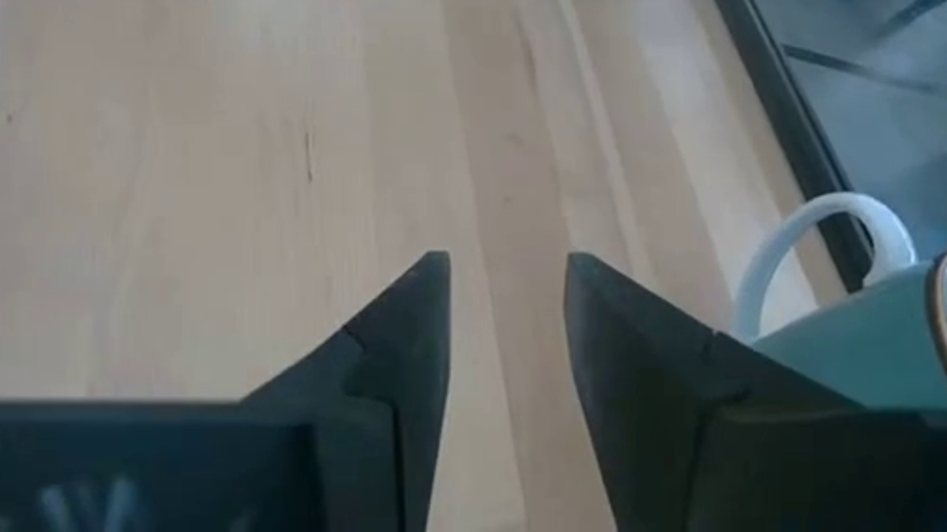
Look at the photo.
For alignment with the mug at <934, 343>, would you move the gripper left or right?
right
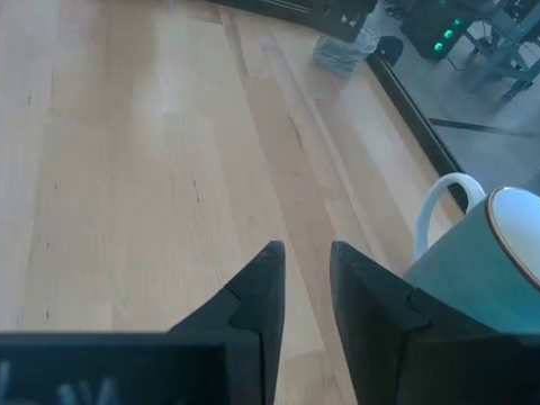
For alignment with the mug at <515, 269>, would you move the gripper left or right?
right
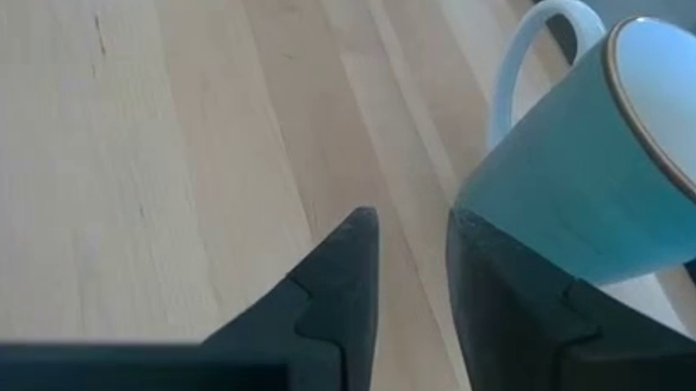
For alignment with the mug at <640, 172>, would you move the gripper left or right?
right
